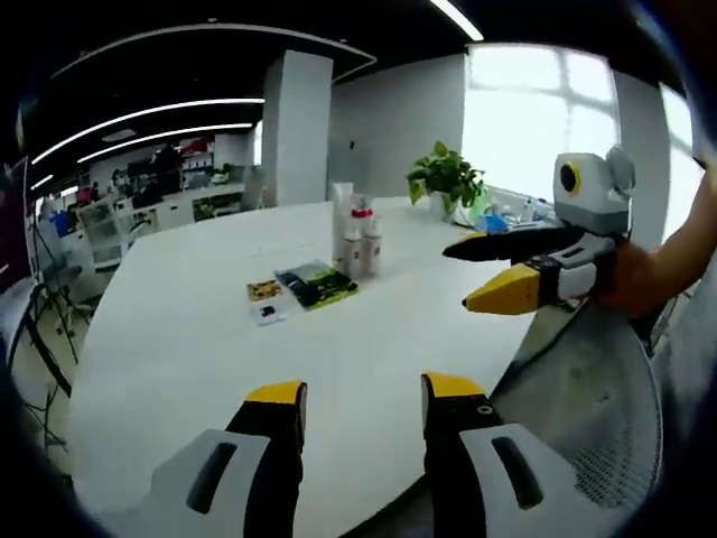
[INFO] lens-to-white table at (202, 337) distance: 279 mm
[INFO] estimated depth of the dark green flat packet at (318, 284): 442 mm
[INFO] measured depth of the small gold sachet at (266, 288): 420 mm
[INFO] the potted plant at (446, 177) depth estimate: 988 mm
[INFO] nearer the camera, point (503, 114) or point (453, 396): Point (453, 396)
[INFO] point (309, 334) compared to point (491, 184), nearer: Point (309, 334)
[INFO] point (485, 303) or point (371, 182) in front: Point (485, 303)
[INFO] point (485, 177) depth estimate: 2046 mm
